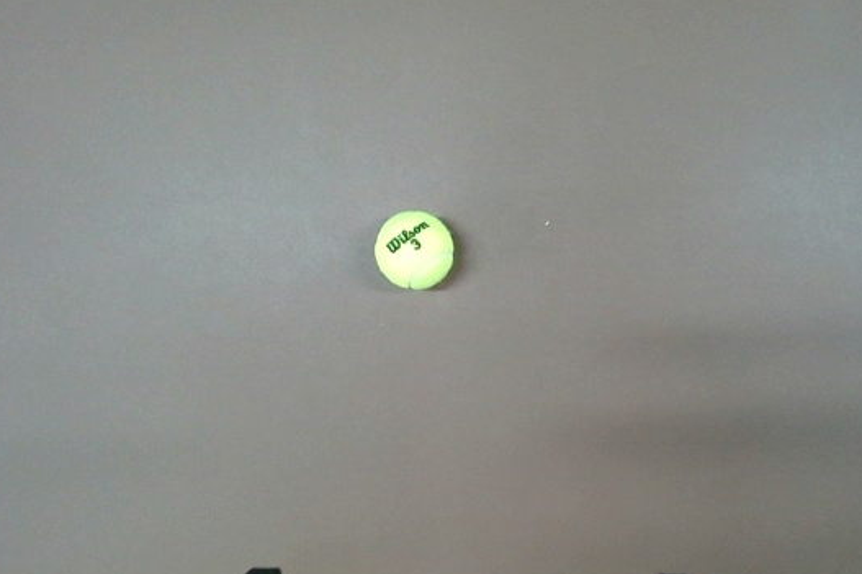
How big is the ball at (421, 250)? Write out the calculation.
True size ≈ 6.7 cm
Opposite edges: (375, 250), (453, 250)
Apparent size = 453 − 375 = 78 px
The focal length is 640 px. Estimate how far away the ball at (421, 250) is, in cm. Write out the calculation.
Distance = focal length × true size ÷ apparent size = 640 × 6.7 ÷ 78 = 55.0 cm
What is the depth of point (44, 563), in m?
0.650
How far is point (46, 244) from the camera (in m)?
0.598
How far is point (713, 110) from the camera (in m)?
0.575
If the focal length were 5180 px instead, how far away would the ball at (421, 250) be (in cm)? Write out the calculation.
Distance = focal length × true size ÷ apparent size = 5180 × 6.7 ÷ 78 = 444.9 cm
